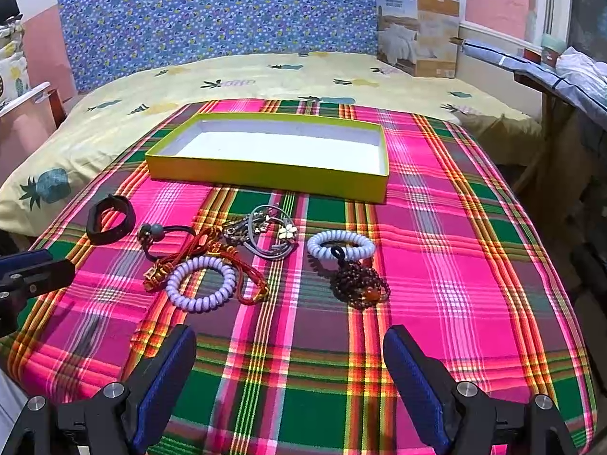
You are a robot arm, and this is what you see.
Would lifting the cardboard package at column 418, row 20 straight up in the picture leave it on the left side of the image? no
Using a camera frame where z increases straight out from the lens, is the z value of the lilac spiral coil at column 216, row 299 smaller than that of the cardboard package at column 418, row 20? yes
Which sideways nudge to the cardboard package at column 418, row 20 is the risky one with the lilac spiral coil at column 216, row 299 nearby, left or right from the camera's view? left
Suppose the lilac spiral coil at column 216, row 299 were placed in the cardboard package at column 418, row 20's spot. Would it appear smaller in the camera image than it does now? yes
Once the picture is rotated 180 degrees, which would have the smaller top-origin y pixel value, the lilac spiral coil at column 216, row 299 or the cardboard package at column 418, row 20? the lilac spiral coil
